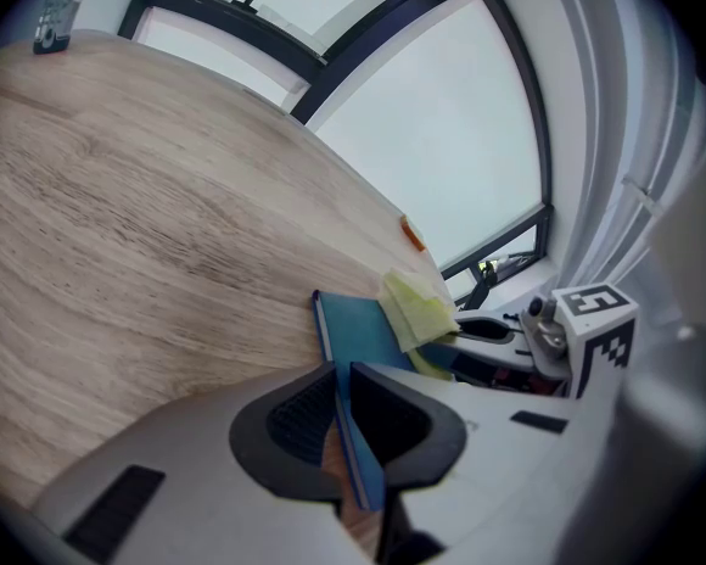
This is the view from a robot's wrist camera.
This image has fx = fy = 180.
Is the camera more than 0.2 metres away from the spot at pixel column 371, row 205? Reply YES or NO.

YES

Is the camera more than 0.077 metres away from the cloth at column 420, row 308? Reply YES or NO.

YES

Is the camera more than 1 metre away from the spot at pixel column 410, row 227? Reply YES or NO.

NO

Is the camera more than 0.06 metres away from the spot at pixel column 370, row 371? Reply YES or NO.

YES

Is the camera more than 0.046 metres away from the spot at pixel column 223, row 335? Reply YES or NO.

YES

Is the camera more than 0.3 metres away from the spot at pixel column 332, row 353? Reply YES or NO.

NO

